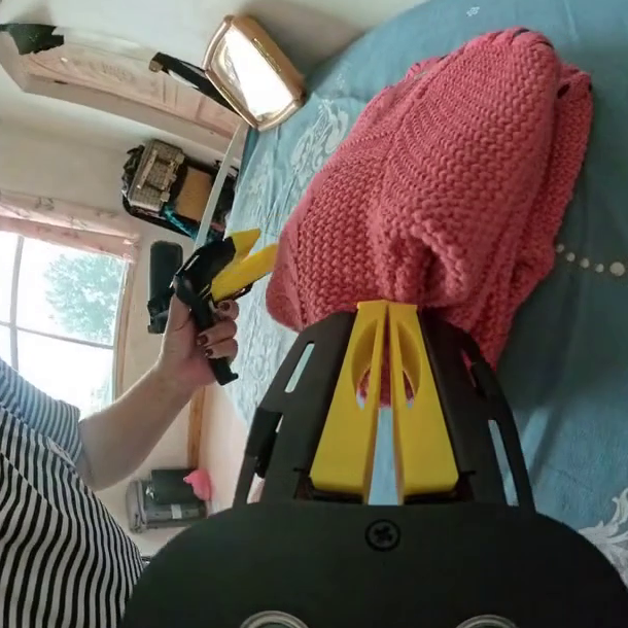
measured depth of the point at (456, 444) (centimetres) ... 6.1
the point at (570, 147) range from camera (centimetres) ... 13.9
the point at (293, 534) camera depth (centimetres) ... 4.6
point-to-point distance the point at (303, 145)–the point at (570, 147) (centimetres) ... 62.6
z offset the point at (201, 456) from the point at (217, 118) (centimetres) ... 204.8
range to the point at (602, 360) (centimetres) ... 12.5
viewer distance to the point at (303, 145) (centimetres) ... 65.0
